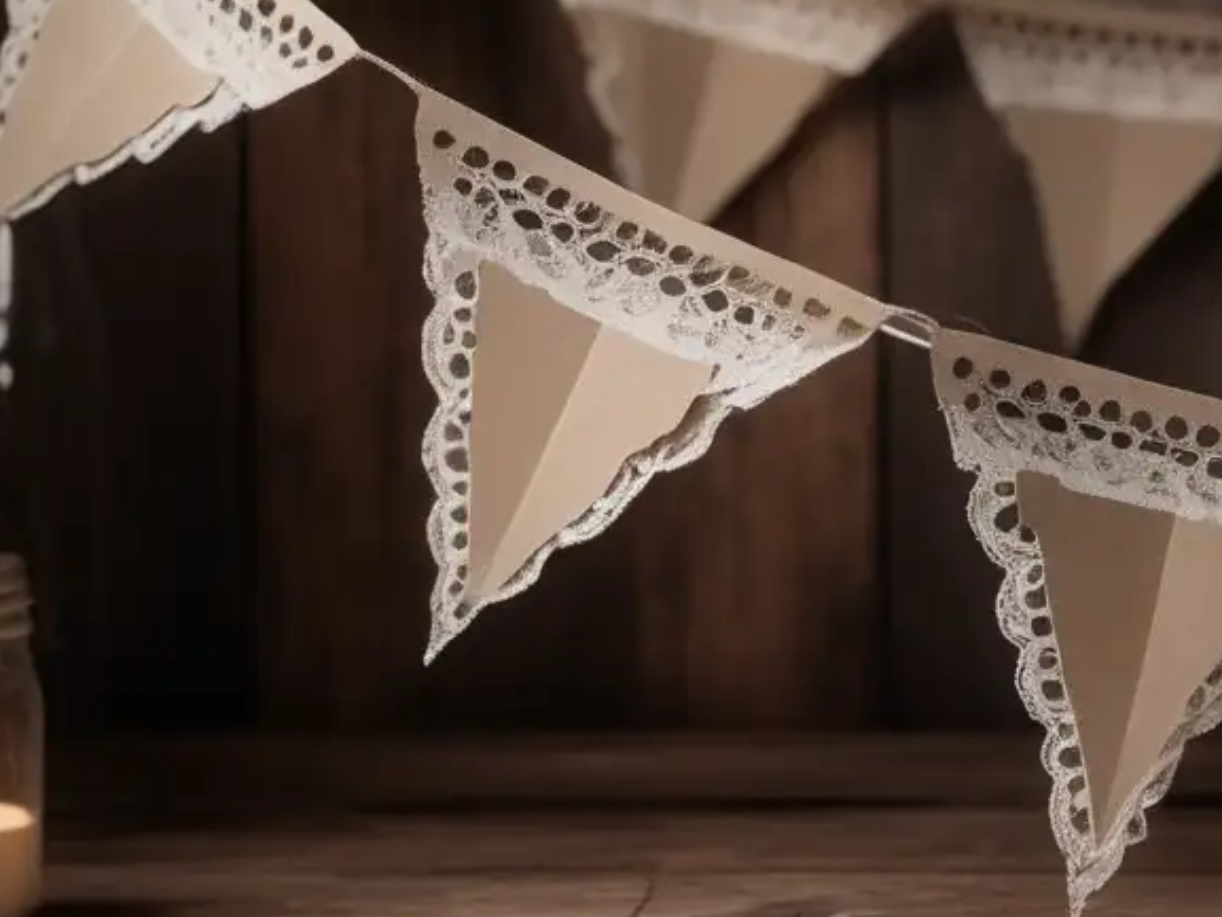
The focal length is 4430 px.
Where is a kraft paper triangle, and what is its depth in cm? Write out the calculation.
Location: (1142, 619)
Edge pixels: (1108, 833), (1155, 511)
Size in the image = sqrt((1155 - 1108)^2 + (833 - 511)^2) = 325 px
True size ≈ 10.3 cm
Distance = focal length * true size / size in the image = 4430 * 10.3 / 325 = 140.4 cm
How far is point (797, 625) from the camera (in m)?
1.767
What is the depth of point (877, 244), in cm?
176.7
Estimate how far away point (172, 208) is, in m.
1.777
